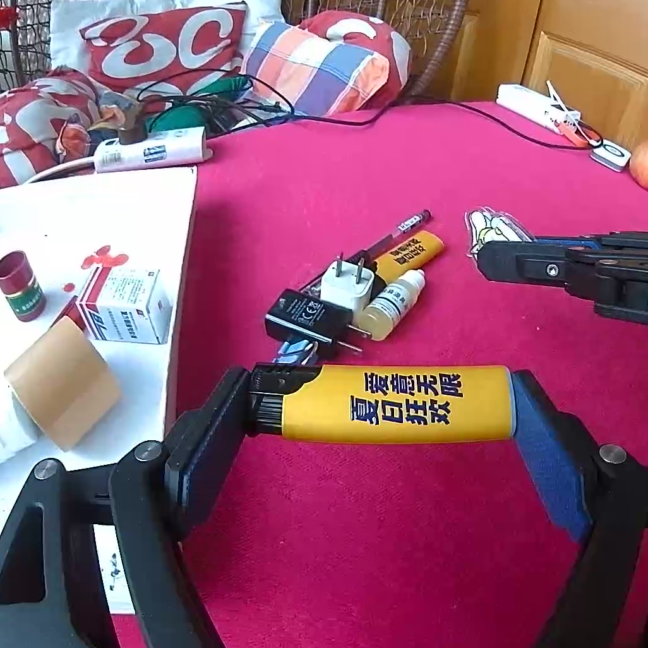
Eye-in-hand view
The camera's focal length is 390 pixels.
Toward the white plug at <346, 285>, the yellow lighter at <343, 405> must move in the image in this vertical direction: up.
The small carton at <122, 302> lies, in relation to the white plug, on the left side of it in the image.
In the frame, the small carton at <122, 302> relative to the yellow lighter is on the left.
